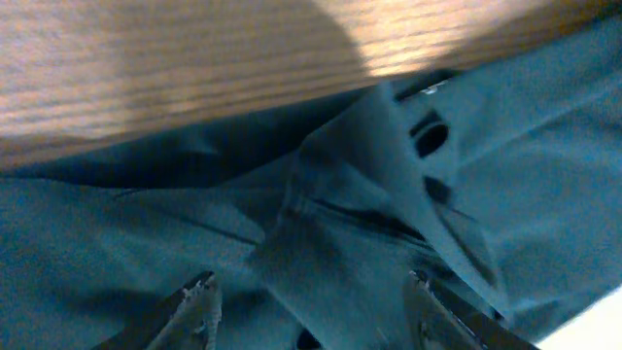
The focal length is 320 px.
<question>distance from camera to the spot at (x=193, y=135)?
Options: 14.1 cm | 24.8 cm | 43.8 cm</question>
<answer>14.1 cm</answer>
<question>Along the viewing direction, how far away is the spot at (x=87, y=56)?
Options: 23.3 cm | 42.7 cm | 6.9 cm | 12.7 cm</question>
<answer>12.7 cm</answer>
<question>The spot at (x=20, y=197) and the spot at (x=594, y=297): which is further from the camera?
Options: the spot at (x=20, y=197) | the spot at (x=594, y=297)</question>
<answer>the spot at (x=594, y=297)</answer>
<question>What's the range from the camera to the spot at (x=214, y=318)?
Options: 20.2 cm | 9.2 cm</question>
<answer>9.2 cm</answer>
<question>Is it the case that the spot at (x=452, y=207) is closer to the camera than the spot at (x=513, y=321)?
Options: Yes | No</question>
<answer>Yes</answer>
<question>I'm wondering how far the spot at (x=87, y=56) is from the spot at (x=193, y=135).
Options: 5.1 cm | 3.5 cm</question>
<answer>5.1 cm</answer>
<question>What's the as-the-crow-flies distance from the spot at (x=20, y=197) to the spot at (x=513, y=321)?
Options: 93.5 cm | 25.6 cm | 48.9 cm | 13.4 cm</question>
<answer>25.6 cm</answer>
